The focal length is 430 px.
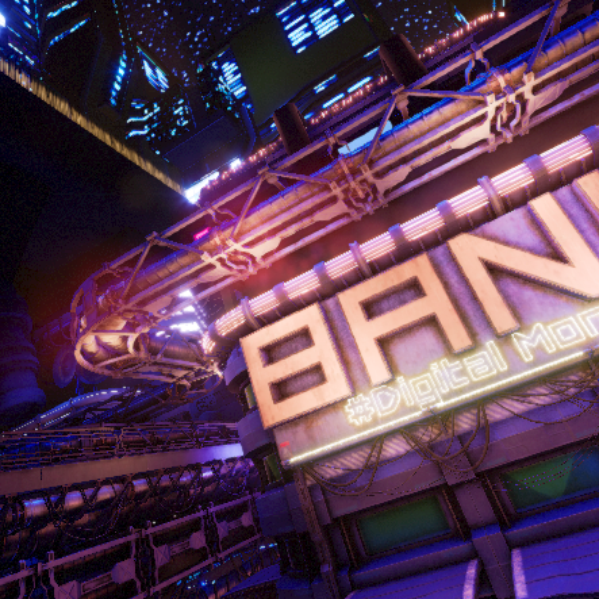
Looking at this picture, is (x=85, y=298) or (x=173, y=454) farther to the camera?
(x=173, y=454)

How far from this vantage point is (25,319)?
5687 cm

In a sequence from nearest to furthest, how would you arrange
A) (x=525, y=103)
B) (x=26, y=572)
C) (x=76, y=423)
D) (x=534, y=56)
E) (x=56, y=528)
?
(x=534, y=56) → (x=525, y=103) → (x=26, y=572) → (x=56, y=528) → (x=76, y=423)

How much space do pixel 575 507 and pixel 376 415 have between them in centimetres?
596

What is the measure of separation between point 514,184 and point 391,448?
9.75 meters

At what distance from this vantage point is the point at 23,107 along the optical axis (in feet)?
197

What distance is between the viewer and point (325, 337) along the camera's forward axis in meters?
15.0

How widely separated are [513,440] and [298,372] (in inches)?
274

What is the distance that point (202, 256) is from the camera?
14.7m

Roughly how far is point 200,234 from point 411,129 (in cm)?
4372

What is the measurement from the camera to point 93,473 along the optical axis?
53.9ft

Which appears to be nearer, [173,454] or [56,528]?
[56,528]

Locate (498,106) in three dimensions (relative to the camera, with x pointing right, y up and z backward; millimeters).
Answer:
(6133, 6027, -13163)

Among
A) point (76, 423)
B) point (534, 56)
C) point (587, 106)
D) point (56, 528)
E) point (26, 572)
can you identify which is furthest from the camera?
point (76, 423)

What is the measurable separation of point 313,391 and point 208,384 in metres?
42.2

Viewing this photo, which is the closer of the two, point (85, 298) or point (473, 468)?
point (473, 468)

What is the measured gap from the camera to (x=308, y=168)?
4887 cm

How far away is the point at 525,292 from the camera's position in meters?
13.5

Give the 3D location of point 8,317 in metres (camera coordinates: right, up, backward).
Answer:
(-37.55, -2.08, -54.96)

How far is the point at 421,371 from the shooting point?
14210 mm

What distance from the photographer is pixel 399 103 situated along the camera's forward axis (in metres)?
13.7

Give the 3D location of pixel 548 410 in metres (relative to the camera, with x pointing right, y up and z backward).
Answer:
(7.47, -3.27, -13.58)

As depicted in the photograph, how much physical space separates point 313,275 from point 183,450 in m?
11.3
